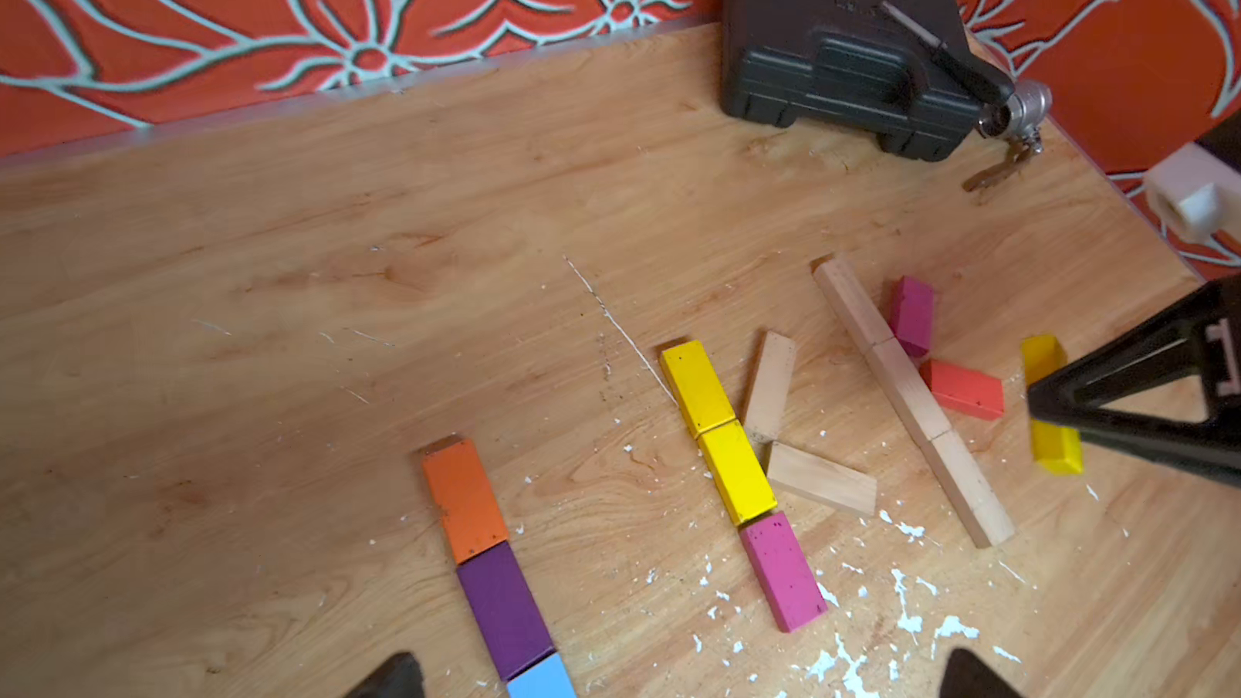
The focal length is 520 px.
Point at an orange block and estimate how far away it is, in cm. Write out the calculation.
Pixel: (475, 525)
Edge pixels: (444, 447), (483, 551)
Apparent size = sqrt((483 - 444)^2 + (551 - 447)^2) = 111 px
Actual size ≈ 6.0 cm
Depth = focal length * actual size / apparent size = 520 * 6.0 / 111 = 28.1 cm
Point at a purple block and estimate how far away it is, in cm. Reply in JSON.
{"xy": [515, 635], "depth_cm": 27.1}
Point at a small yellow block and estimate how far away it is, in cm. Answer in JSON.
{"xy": [732, 461], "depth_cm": 33.4}
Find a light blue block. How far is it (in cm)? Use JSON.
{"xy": [542, 692], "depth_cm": 26.3}
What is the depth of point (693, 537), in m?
0.32
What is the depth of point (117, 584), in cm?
25.7
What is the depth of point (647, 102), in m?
0.47
